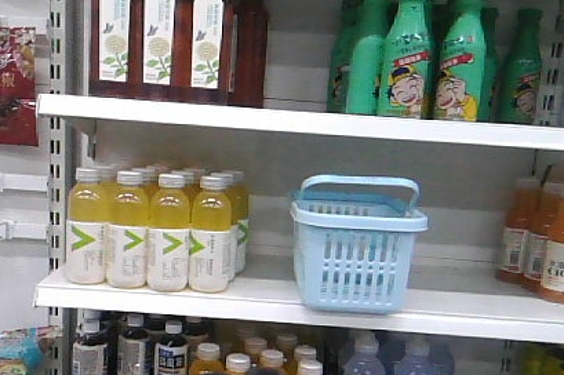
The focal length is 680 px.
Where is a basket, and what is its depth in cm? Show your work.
Location: (353, 237)
Opposite edges: (296, 242), (413, 246)
Span in pixels = sqrt((413 - 296)^2 + (246 - 242)^2) = 117 px
Real span ≈ 17.4 cm
Depth = focal length * real span / span in pixels = 680 * 17.4 / 117 = 101.1 cm
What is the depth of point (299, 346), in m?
1.198
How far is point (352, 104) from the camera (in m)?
1.093
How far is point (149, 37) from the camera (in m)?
1.023
